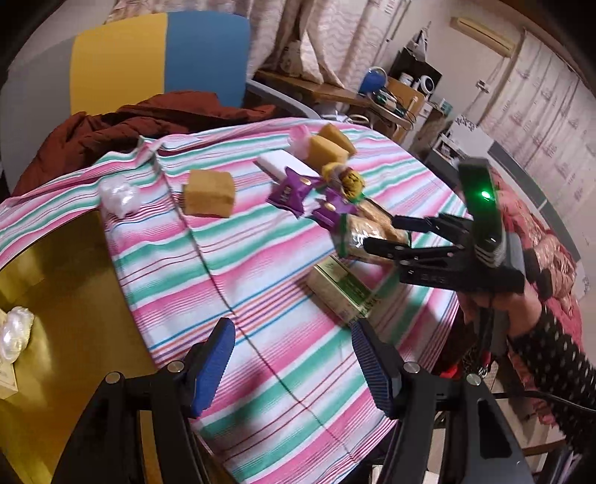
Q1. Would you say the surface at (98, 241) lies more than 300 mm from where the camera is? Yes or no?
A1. no

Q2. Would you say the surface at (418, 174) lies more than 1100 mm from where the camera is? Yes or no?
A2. no

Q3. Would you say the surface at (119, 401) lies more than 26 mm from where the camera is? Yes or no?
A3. yes

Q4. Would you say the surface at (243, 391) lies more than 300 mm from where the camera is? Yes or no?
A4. no

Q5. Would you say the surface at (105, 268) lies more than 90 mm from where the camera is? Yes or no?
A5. yes

